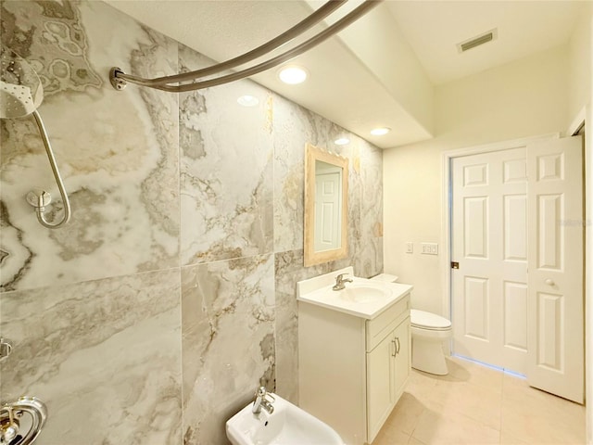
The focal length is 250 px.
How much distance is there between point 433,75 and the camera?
240 cm

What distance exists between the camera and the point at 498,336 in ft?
7.47

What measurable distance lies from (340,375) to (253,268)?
857 millimetres

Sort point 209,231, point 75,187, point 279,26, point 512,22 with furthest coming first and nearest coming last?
point 512,22
point 209,231
point 279,26
point 75,187

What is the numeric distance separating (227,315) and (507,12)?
2.65 meters

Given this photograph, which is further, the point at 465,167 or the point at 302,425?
the point at 465,167

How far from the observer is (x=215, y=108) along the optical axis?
123 centimetres

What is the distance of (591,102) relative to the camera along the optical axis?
1.41m

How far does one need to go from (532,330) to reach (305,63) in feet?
8.66

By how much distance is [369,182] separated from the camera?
8.38 ft

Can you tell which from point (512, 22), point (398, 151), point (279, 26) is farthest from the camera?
point (398, 151)

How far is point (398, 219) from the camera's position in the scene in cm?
275

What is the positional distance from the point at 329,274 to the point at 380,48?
154 centimetres

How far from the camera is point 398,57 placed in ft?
5.69

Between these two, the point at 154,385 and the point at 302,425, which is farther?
the point at 302,425

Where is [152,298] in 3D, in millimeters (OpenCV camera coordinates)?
(-593, 315, 1015)

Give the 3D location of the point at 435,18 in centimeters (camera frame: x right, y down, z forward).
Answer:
(97, -143, 173)

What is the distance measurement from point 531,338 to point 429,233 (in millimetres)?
1139

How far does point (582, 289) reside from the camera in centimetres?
179

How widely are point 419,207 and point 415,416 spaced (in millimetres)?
1825

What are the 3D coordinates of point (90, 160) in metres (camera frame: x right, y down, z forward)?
(-0.72, -0.22, 0.87)

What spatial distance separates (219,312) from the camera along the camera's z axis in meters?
1.25
